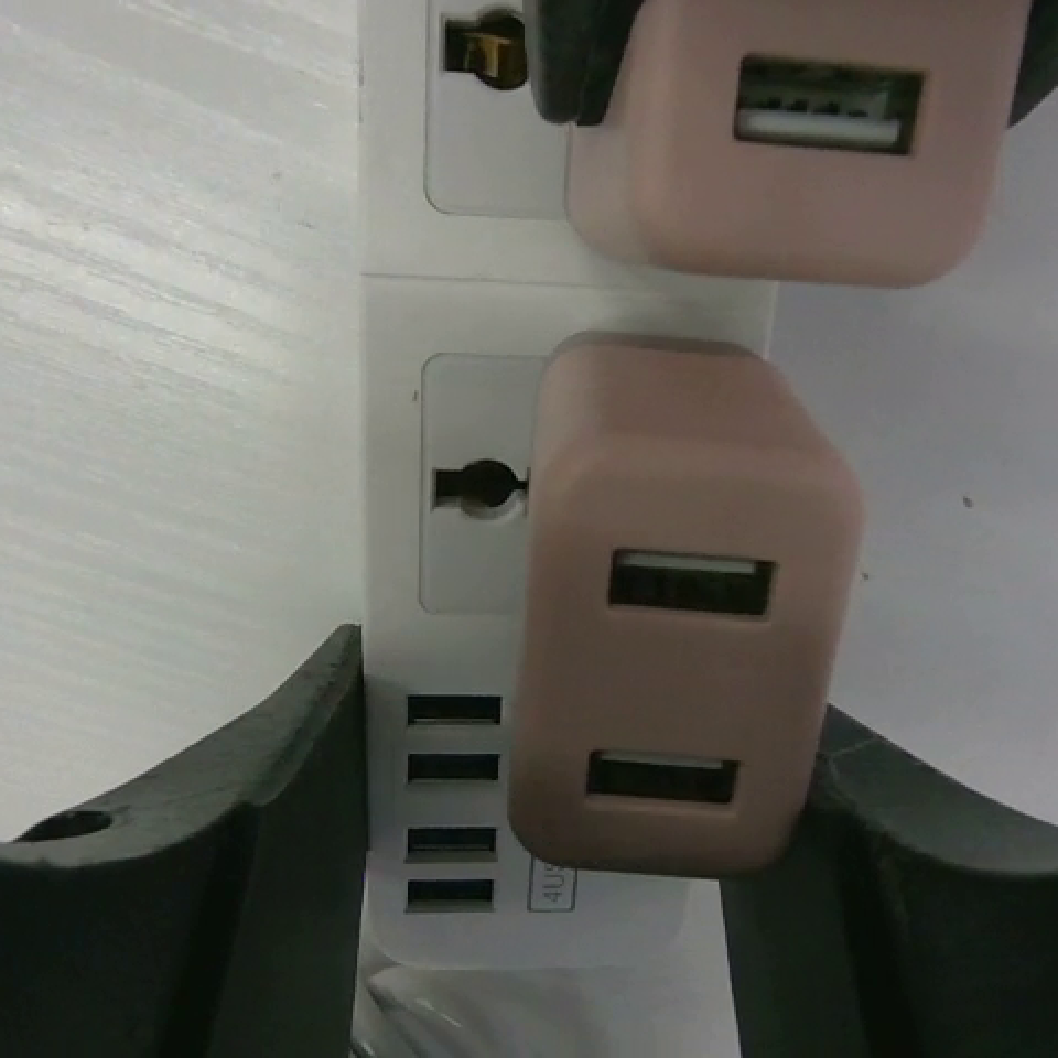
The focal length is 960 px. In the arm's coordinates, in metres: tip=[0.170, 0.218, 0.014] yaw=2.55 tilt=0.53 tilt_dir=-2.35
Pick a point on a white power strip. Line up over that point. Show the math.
White power strip: at (492, 285)
Spot straight below the gripper: (539, 614)
Error right in the picture ≈ -0.007 m
Error up in the picture ≈ 0.058 m
Picture right, in the arm's axes = (cos(yaw), sin(yaw)) = (cos(2.55), sin(2.55)) = (-0.830, 0.558)
Picture up, in the arm's axes = (-sin(yaw), cos(yaw)) = (-0.558, -0.830)
Move = error right × picture right + error up × picture up = -0.007 × (-0.830, 0.558) + 0.058 × (-0.558, -0.830) = (-0.027, -0.052) m
Target = tip + move = (0.170, 0.218) + (-0.027, -0.052) = (0.143, 0.166) m
Length of the move = √((-0.027)² + (-0.052)²) = 0.059 m
Lined up to begin with (within 0.02 m)? 0.059 ≥ 0.02, so no
